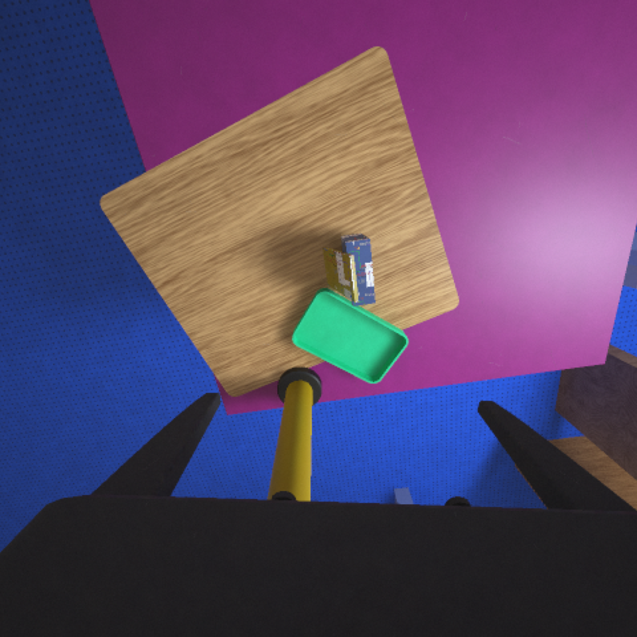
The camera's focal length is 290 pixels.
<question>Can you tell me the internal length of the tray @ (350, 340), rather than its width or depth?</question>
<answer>18.6 cm</answer>
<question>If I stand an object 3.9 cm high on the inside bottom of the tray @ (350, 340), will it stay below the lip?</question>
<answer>no</answer>
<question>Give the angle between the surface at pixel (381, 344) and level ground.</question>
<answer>0°</answer>
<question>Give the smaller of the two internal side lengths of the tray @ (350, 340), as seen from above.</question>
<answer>11.1 cm</answer>
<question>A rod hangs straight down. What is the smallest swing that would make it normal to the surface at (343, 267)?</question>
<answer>73°</answer>
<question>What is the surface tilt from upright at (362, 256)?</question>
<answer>90°</answer>
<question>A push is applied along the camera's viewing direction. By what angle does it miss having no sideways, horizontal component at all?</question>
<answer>21°</answer>
